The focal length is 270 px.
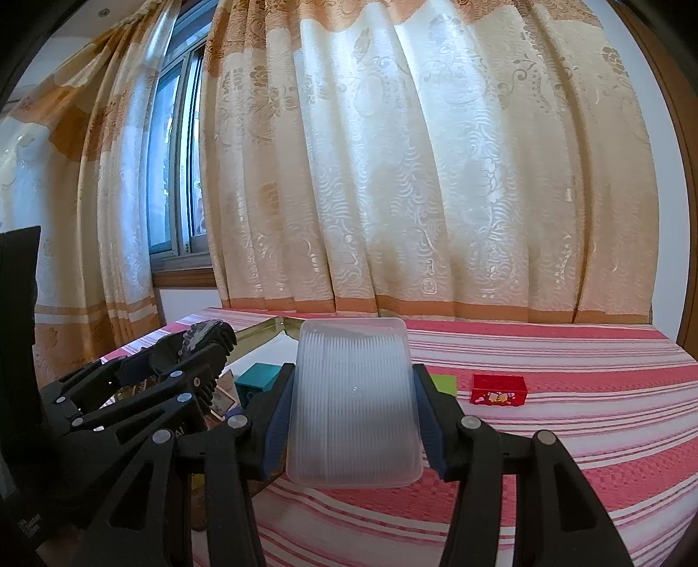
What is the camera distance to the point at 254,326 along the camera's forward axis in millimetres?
387

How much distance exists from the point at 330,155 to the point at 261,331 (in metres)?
0.338

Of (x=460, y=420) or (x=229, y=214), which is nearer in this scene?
(x=460, y=420)

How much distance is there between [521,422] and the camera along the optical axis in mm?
209

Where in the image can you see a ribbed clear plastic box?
(354, 401)

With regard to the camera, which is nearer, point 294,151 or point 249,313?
point 294,151

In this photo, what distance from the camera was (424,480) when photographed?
17.0 cm

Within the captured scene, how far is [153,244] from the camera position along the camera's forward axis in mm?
940

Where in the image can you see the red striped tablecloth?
(589, 415)

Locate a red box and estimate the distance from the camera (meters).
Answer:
[498, 391], 0.239 meters

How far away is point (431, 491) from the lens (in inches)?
6.24

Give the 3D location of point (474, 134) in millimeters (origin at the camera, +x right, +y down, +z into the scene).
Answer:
(211, -288, 365)

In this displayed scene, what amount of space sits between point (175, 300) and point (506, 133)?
3.541 ft

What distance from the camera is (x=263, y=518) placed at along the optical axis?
0.451ft

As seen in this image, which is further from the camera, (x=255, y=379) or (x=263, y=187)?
(x=263, y=187)

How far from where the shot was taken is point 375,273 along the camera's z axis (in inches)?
21.07

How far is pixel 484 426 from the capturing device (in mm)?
70

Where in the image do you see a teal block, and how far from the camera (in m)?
(258, 380), 0.212 m

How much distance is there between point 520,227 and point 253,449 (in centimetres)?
49.4

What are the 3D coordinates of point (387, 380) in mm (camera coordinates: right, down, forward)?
(15, 33, 110)

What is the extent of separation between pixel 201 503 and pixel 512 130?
644mm
